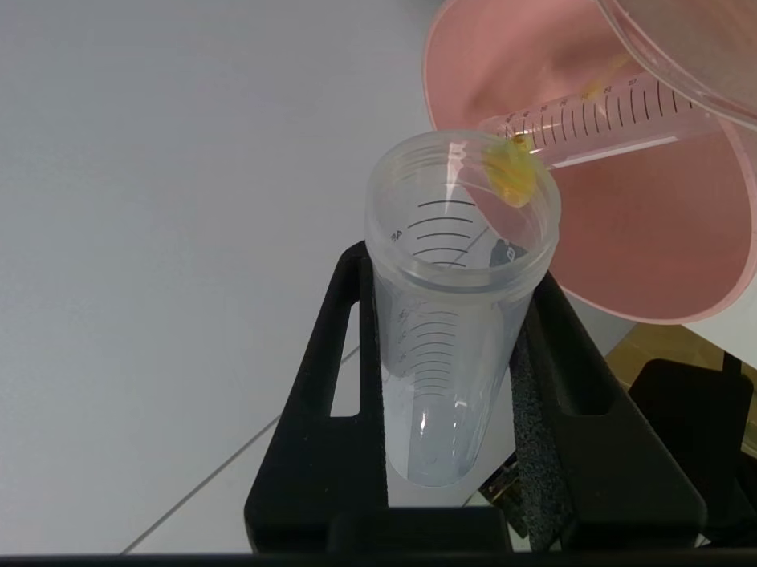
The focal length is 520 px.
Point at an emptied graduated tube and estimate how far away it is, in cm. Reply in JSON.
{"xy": [628, 116], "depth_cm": 19.5}
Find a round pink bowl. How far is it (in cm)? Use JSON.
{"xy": [675, 207], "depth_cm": 23.2}
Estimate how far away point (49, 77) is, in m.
0.200
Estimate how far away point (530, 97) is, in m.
0.249
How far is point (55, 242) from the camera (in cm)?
23.2
